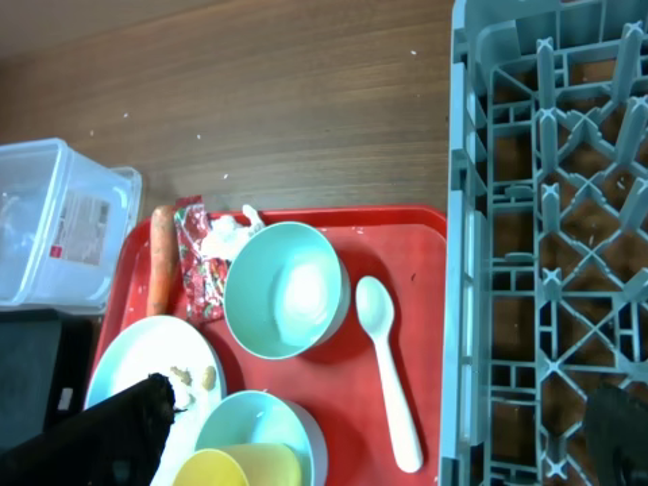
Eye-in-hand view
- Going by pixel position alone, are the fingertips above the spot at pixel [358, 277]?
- No.
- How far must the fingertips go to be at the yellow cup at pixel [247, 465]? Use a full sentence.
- The gap from the gripper tips to the yellow cup at pixel [247, 465] is around 265 millimeters.
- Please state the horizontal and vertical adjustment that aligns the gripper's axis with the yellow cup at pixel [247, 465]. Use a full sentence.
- To center the yellow cup at pixel [247, 465] on the tool axis, the gripper moves 93 millimeters to the left and 202 millimeters down.
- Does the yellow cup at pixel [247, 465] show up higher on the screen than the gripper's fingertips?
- No.
